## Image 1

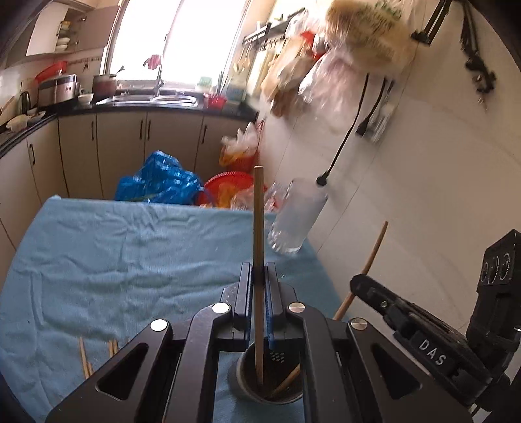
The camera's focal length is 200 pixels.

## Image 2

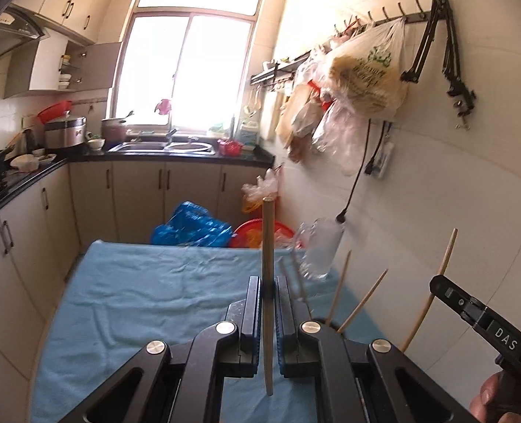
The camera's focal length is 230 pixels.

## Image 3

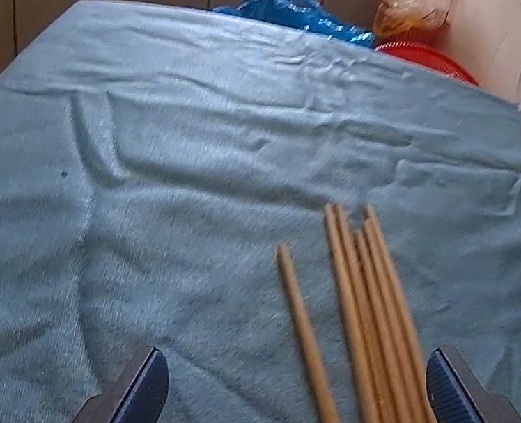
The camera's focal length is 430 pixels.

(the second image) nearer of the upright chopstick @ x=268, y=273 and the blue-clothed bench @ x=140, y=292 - the upright chopstick
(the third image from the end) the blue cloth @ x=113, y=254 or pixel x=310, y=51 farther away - pixel x=310, y=51
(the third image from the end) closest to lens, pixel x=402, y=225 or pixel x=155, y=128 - pixel x=402, y=225
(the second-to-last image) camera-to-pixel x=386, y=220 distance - 0.596 meters
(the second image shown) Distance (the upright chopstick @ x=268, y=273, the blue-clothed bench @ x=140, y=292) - 0.419 meters
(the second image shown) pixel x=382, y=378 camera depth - 0.046 meters
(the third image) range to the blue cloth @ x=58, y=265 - 0.210 meters
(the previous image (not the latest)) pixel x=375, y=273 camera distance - 0.621 meters
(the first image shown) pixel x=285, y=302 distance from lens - 0.081 meters
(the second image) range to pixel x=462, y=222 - 0.359 meters
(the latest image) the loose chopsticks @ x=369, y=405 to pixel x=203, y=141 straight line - 0.210 meters
